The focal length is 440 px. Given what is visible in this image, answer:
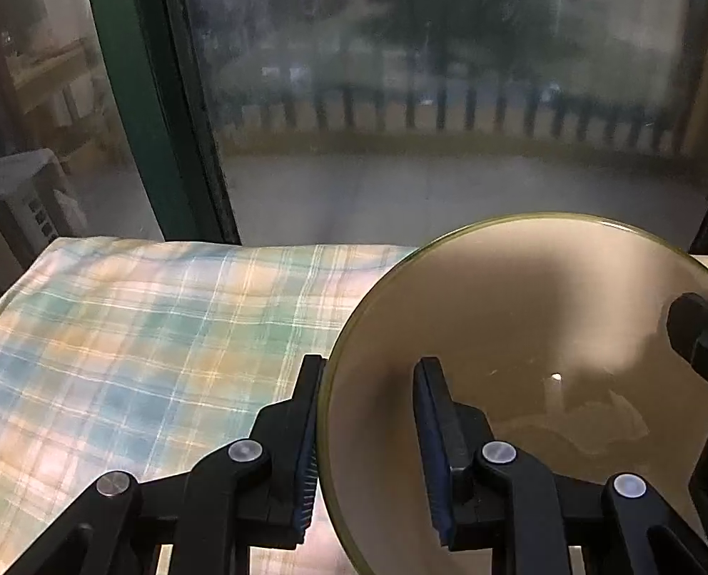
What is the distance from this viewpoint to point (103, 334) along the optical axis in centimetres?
31.6

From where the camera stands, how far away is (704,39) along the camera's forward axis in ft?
1.031

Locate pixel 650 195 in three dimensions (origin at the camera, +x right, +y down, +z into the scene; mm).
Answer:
(398, -117, 484)

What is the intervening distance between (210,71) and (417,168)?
0.919 ft

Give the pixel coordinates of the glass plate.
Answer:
(542, 327)

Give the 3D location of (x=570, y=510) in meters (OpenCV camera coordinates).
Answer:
(0.039, 0.041, 0.066)

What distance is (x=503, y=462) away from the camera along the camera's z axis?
0.244ft

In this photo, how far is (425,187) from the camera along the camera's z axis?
1.776 ft

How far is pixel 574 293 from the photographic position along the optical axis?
0.131m

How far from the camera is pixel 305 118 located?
49.2cm

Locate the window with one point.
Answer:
(435, 42)

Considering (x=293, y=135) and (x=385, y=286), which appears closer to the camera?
(x=385, y=286)

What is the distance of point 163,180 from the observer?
0.493 m

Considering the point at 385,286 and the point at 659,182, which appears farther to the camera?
the point at 659,182

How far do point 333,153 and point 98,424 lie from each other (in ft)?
1.321

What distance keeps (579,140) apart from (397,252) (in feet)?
0.948

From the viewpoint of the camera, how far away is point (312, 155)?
530 millimetres

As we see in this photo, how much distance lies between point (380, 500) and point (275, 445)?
0.033 m

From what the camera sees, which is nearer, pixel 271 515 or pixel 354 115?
pixel 271 515
